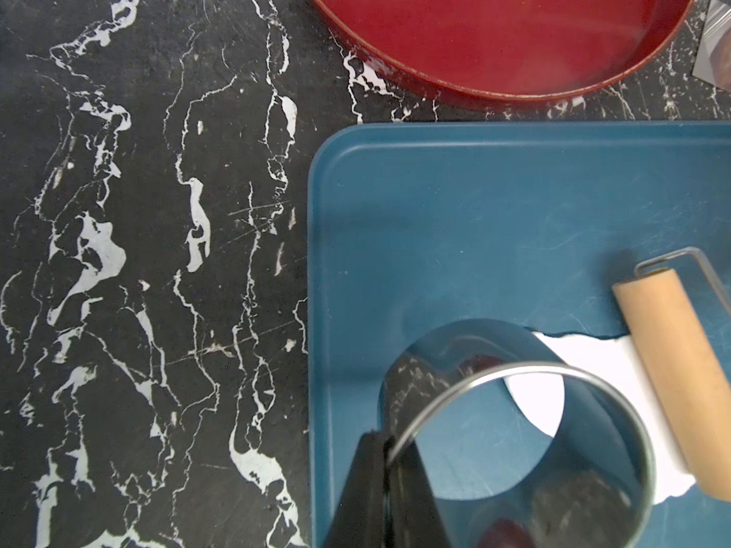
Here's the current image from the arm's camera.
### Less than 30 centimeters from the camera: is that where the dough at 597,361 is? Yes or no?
Yes.

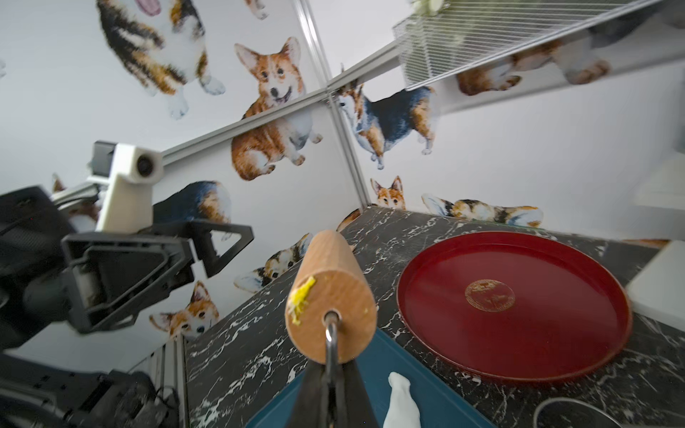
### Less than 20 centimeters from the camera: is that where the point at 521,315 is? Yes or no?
No.

